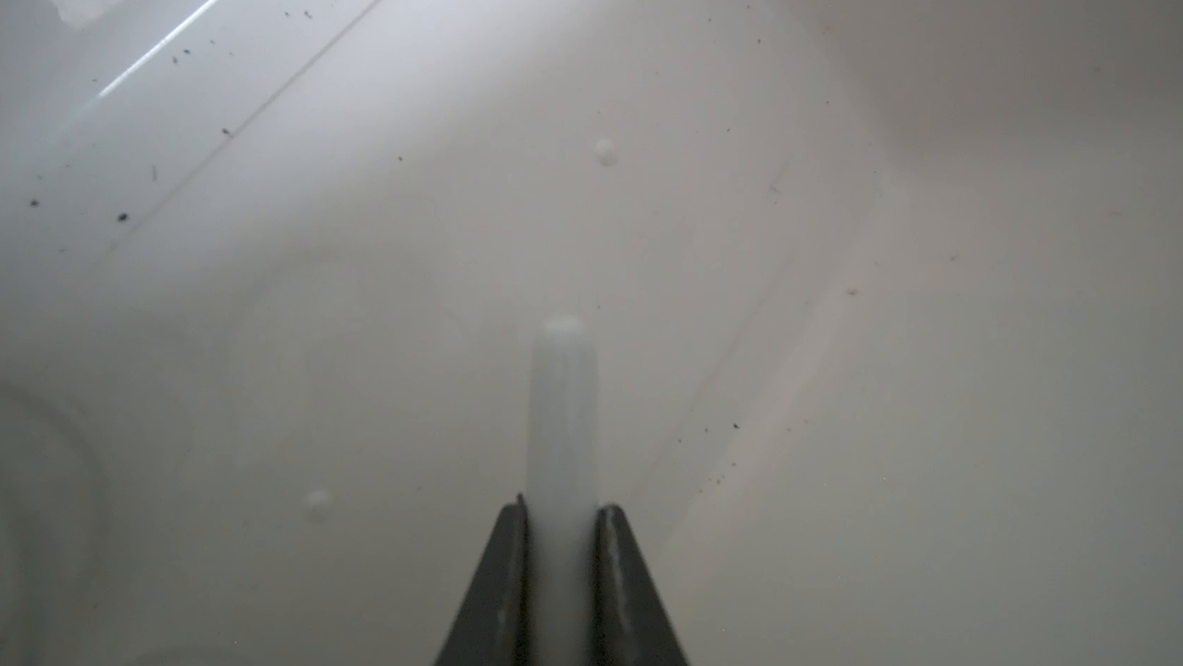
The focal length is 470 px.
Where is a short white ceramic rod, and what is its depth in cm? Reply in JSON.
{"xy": [571, 617], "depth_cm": 6.9}
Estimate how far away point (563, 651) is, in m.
0.066
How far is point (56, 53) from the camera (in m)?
0.094
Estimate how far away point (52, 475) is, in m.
0.097
